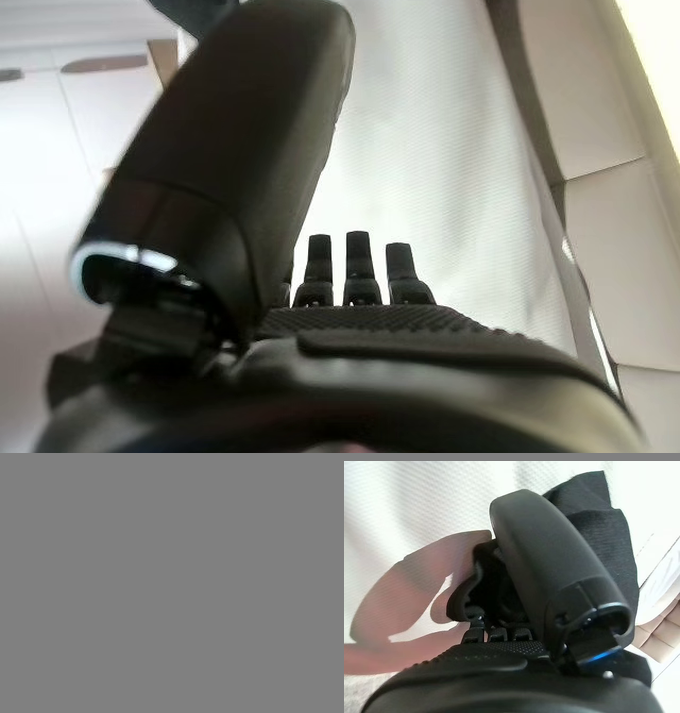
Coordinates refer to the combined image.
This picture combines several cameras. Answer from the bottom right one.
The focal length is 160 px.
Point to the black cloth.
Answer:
(606,540)

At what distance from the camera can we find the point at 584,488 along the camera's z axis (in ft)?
0.436
